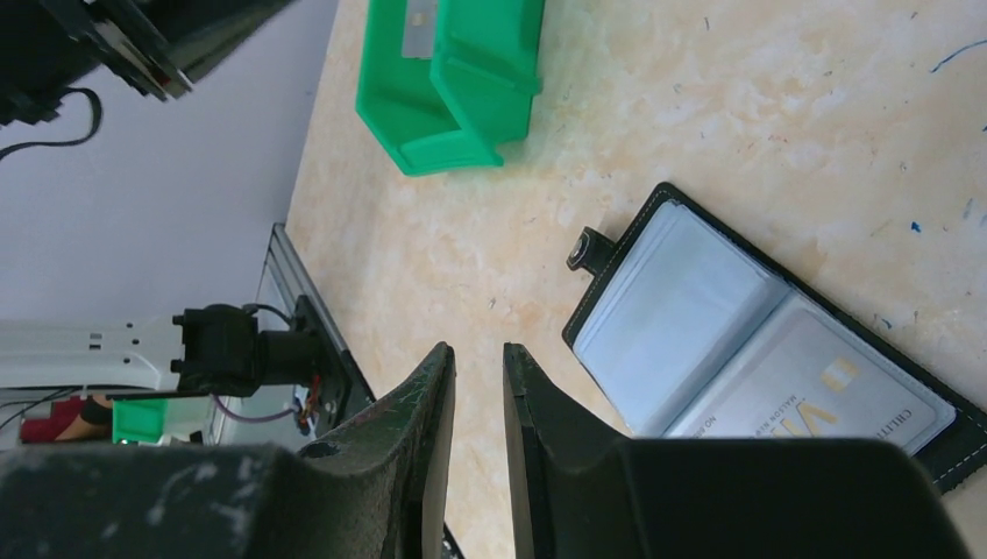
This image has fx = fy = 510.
If the gripper is at the image centre, which way, left or right, must it move in the image to get away from the pale VIP credit card at (807, 383)?
Answer: left
If the card holder at (951, 454) were dragged vertically to the bottom of the photo, would the bottom-left quarter contain it?
Answer: no
